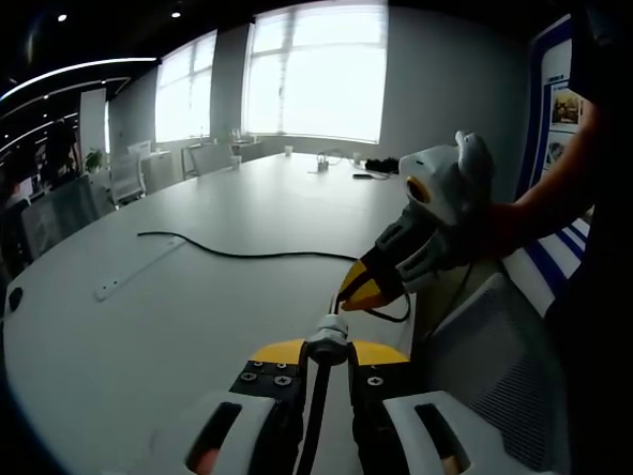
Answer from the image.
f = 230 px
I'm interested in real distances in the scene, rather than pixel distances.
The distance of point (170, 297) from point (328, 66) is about 2.72 meters.
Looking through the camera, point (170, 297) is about 0.36 meters away.
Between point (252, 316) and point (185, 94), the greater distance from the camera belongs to point (185, 94).
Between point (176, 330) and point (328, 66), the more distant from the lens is point (328, 66).
